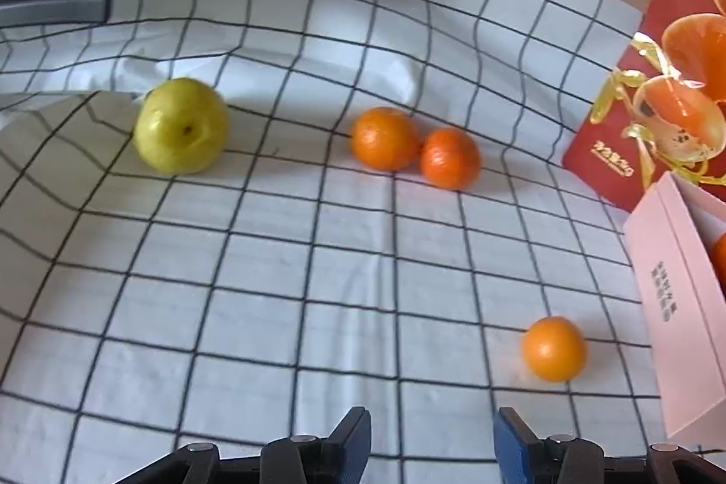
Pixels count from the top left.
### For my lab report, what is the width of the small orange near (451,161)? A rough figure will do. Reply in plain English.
Best guess: 40 mm.

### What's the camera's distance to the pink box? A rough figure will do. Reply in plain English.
Depth: 214 mm.

